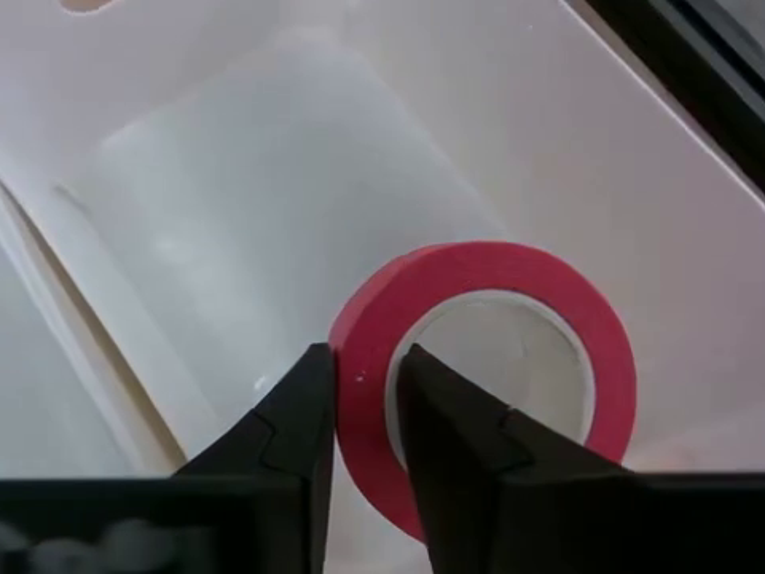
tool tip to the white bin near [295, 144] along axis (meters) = 0.11
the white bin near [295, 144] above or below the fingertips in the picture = above
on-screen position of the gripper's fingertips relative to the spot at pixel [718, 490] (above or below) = above
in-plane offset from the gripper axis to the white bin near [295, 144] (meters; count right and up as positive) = (-0.02, 0.04)
